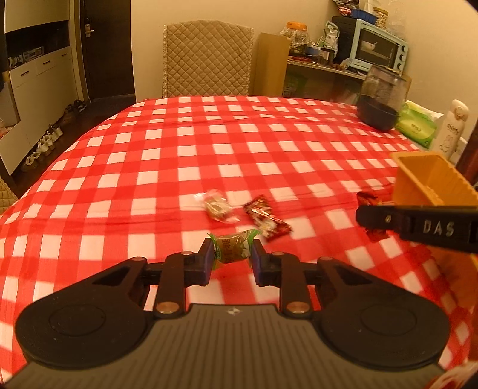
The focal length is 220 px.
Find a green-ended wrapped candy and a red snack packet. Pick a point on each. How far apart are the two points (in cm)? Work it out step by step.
Green-ended wrapped candy: at (232, 250), depth ≈ 14.2 cm
Red snack packet: at (267, 221), depth ≈ 22.0 cm
Offset in the image plane ≈ 3.6 cm
Depth offset = 22.0 − 14.2 = 7.8 cm
Straight-line distance = √(offset in the image plane² + depth offset²) = √(3.6² + 7.8²) = 8.6 cm
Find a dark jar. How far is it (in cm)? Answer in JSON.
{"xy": [379, 102], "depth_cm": 42.9}
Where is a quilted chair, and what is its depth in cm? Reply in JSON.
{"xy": [208, 58], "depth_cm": 91.8}
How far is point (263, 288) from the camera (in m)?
0.178
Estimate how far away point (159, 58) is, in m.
1.047
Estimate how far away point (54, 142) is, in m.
1.667
